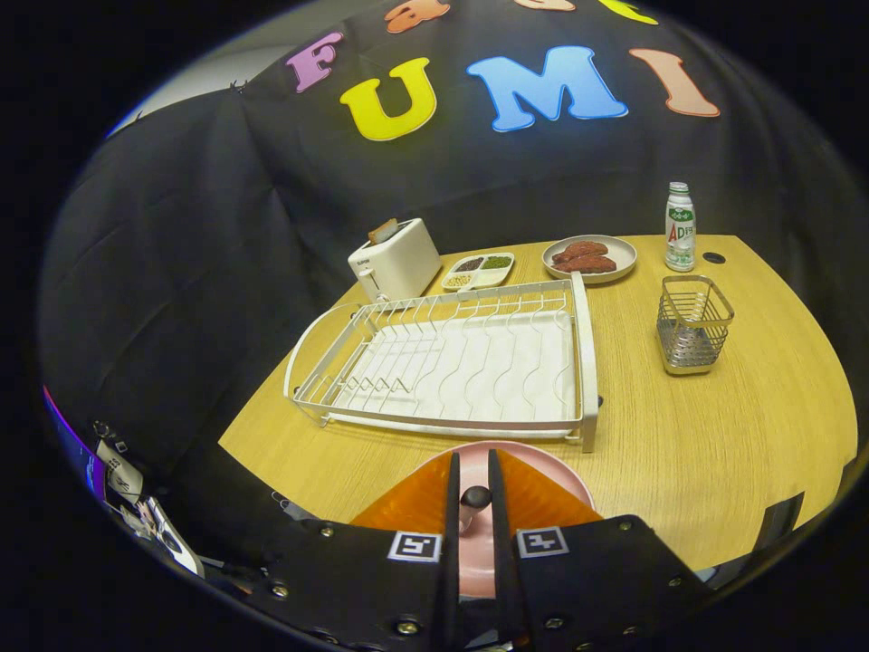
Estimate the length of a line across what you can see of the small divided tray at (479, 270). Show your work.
True size ≈ 15.8 cm
Edges: (444, 276), (513, 267)
Apparent size = √((513 − 444)² + (276 − 267)²) = 70 px
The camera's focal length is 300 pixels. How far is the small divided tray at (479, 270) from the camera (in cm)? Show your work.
Depth = focal length × true size / apparent size = 300 × 15.8 / 70 = 67.7 cm
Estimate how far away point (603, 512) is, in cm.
19.6
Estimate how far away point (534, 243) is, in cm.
73.6
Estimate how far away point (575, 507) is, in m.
0.087
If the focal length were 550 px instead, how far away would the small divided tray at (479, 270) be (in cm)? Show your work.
Depth = focal length × true size / apparent size = 550 × 15.8 / 70 = 124.1 cm
